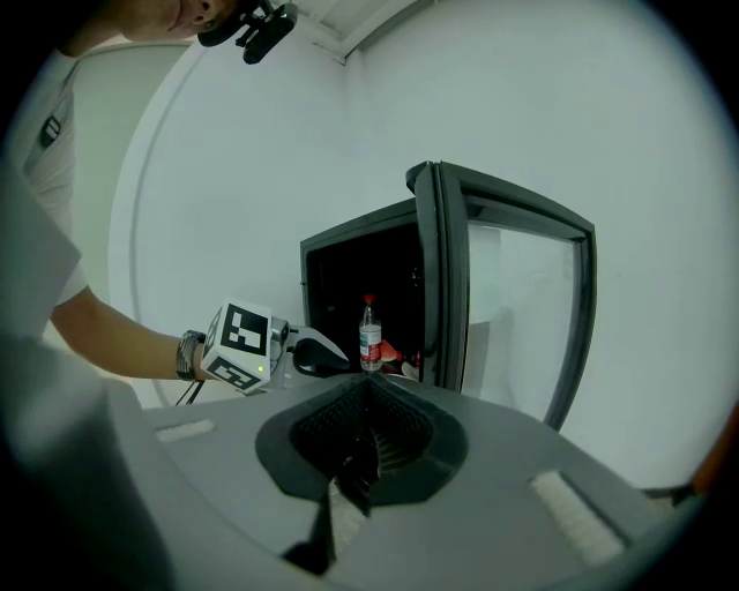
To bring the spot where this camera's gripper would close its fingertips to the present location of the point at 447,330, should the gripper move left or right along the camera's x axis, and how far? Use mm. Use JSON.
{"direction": "right", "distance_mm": 73}

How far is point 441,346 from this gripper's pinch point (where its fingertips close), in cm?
7.8

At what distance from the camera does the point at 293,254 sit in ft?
2.206

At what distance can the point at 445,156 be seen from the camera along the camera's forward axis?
1.709 feet

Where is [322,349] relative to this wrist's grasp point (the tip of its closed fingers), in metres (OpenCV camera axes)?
(-0.068, 0.038, 0.157)

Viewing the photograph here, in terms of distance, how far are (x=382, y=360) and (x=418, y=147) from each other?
83.4cm

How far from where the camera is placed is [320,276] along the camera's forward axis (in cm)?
45.3

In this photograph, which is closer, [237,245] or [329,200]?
[237,245]

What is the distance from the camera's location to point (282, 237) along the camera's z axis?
2.090ft

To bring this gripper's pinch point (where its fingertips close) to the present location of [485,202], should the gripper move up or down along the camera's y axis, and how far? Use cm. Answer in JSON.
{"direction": "up", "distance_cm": 14.1}

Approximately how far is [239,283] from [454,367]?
0.685m

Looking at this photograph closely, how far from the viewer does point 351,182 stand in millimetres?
827

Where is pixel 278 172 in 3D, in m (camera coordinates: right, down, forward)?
(-0.383, -0.498, 0.598)

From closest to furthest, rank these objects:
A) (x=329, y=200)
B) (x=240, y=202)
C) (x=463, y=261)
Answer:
(x=463, y=261) < (x=240, y=202) < (x=329, y=200)

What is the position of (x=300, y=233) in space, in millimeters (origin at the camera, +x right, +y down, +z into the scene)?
(-293, -243, 686)

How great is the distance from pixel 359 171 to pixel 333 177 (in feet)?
0.458

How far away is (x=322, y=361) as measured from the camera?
0.269m

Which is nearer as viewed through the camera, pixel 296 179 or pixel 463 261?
pixel 463 261

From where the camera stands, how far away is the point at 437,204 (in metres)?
0.135

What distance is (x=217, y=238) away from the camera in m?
0.481

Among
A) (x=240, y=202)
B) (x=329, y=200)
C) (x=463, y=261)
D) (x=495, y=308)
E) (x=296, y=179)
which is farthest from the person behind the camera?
(x=329, y=200)

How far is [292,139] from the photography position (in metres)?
0.612

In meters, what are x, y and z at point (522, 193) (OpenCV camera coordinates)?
(0.168, -0.109, 0.141)

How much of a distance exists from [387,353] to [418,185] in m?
0.494

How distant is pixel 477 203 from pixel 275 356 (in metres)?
0.298

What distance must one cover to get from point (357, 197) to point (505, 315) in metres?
0.831
